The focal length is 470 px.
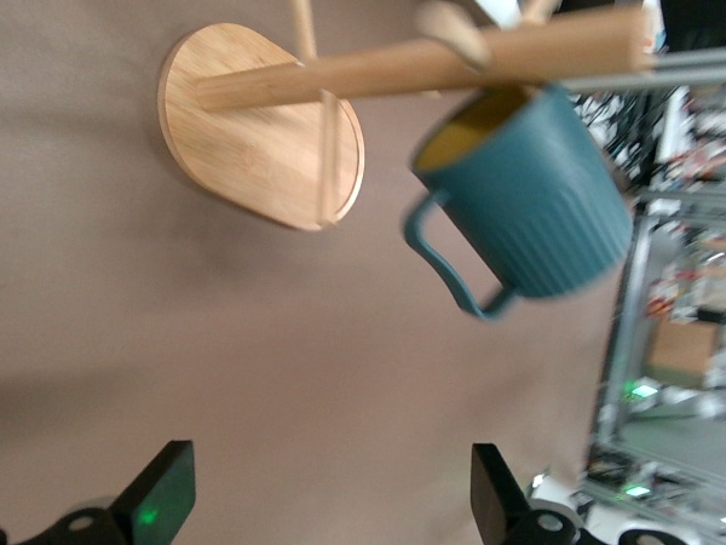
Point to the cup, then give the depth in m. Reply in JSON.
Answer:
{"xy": [541, 210], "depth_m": 0.211}

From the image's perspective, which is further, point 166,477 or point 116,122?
point 116,122

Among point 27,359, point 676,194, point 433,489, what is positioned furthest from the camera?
point 676,194

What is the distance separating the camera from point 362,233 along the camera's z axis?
1.705 ft

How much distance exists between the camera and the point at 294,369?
47.0 centimetres

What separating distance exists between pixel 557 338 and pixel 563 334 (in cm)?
5.2

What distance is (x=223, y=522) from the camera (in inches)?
16.85

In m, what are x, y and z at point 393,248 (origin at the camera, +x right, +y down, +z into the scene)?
(0.038, -0.029, 0.571)

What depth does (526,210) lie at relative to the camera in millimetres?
211

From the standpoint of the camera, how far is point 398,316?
23.82 inches

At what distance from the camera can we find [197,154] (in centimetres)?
34.3

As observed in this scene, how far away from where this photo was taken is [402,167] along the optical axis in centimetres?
55.8

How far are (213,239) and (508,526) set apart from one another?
1.038ft

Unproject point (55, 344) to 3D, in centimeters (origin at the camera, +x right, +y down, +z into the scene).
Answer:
(-19.6, 4.6, 29.6)

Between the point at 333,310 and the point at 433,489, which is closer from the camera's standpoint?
the point at 333,310

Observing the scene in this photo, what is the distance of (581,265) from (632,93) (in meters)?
1.290

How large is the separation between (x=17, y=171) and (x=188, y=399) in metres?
0.204

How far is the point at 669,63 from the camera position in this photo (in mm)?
680
